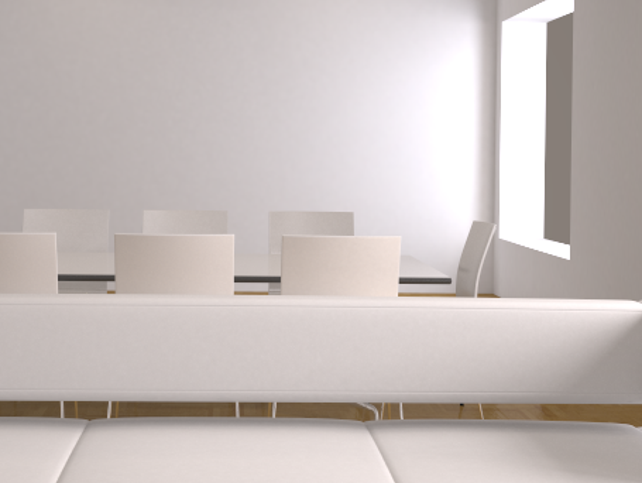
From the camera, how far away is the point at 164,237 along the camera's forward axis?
4.87 meters

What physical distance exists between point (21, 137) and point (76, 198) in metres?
0.74

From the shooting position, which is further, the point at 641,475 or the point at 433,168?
the point at 433,168

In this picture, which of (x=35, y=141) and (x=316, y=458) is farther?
(x=35, y=141)

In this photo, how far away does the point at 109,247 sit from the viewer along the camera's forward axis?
11276mm

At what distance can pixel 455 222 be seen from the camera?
11489mm

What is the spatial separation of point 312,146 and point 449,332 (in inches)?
319

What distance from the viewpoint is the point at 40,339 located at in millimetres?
3249

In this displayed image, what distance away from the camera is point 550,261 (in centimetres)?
951

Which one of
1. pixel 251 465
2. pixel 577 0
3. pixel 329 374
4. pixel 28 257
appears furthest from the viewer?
pixel 577 0

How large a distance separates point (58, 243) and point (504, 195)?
213 inches

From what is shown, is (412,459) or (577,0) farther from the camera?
(577,0)

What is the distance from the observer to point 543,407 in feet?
20.8

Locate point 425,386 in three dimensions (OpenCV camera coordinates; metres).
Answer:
(0.27, 0.38, 3.32)

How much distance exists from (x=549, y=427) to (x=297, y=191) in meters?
8.05

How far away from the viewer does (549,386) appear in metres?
3.34

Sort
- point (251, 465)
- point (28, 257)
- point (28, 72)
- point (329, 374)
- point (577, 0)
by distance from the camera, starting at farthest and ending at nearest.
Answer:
point (28, 72) > point (577, 0) > point (28, 257) > point (329, 374) > point (251, 465)

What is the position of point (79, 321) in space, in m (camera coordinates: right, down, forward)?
(-0.63, 0.21, 3.26)

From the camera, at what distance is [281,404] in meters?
6.28

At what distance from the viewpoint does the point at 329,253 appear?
4.95 meters

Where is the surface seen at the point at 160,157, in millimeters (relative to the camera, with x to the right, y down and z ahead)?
(-1459, -760, 11255)

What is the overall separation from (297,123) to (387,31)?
1171 millimetres

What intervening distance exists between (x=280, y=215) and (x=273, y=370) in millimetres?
3732
